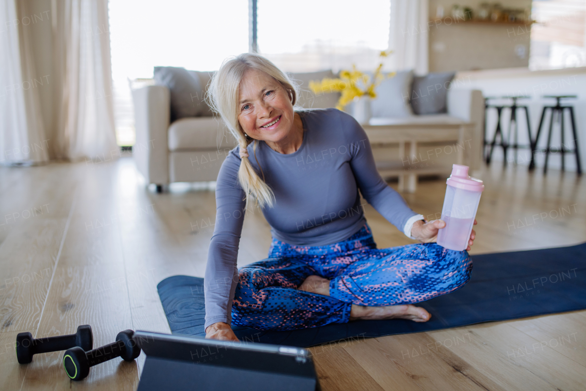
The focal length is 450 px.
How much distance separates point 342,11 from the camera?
5.30 meters

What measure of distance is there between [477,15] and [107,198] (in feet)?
16.4

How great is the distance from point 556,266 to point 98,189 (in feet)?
8.99

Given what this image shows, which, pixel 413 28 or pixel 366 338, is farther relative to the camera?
pixel 413 28

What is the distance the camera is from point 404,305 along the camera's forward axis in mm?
1183

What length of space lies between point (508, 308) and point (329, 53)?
4.50m

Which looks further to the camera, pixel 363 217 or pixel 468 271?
pixel 363 217

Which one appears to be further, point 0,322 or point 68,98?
point 68,98

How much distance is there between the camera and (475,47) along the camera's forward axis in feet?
18.9

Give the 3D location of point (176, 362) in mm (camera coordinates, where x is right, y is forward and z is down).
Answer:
(-194, 759, 278)

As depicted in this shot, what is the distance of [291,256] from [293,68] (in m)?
4.27

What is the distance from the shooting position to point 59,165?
425cm

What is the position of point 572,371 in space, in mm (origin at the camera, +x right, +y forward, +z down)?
(593, 964, 372)

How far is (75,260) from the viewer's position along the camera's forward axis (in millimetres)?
1716

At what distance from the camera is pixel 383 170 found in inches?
116

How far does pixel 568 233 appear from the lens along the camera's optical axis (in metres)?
2.03

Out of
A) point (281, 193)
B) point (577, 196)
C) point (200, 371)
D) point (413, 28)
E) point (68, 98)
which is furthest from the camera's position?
point (413, 28)

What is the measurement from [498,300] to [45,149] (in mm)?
4296

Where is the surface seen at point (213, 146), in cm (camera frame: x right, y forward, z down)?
(-54, 305, -33)

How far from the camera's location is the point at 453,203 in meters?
0.94

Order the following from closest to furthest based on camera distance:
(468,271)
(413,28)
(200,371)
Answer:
(200,371), (468,271), (413,28)

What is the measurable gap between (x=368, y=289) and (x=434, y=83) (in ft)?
9.84

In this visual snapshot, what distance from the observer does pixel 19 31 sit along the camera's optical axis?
4.05 m
